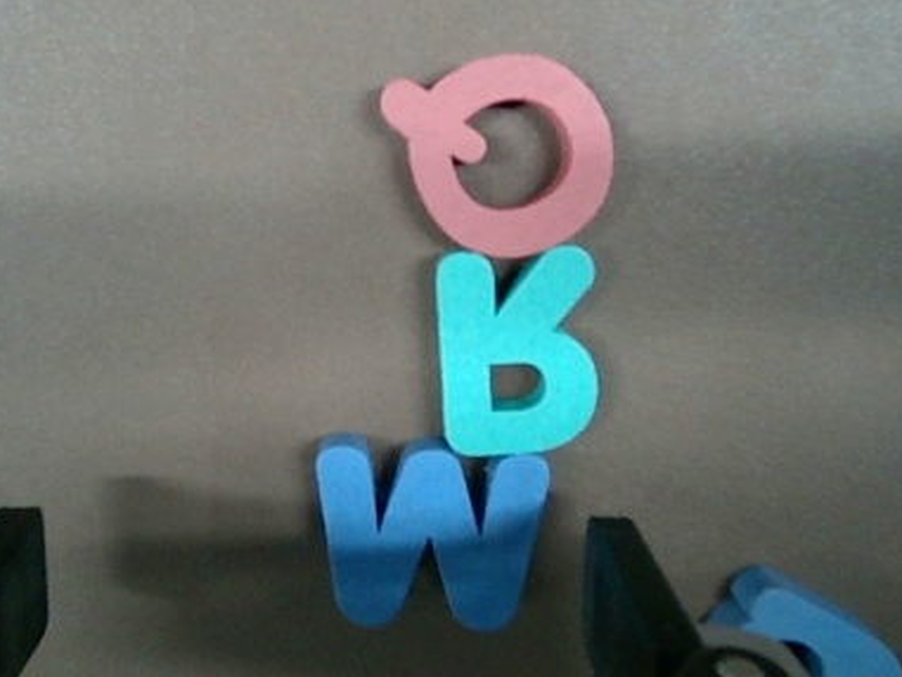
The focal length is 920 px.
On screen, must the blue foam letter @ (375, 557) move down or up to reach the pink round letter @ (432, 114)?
up
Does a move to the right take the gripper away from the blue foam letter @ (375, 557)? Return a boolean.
false
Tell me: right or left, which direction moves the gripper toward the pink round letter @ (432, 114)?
right
